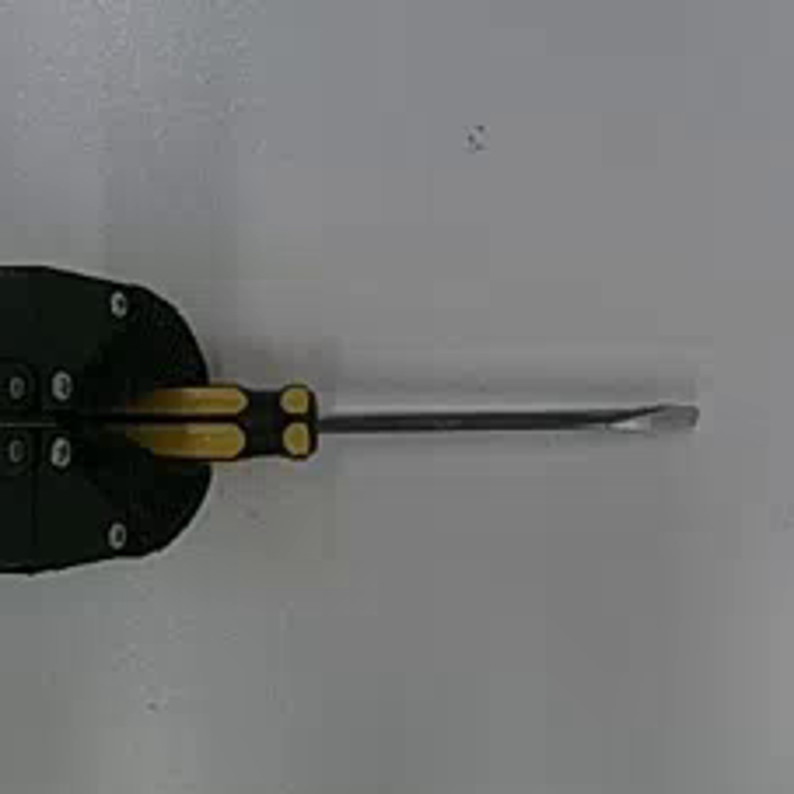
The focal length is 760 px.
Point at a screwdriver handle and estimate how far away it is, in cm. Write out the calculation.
Location: (218, 424)
Edge pixels: (120, 423), (316, 423)
Size in the image = 316 − 120 = 196 px
Actual size ≈ 4.5 cm
Depth = focal length × actual size ÷ size in the image = 760 × 4.5 ÷ 196 = 17.4 cm
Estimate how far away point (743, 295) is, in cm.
20.8
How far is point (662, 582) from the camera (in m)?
0.220
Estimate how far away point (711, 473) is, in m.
0.217
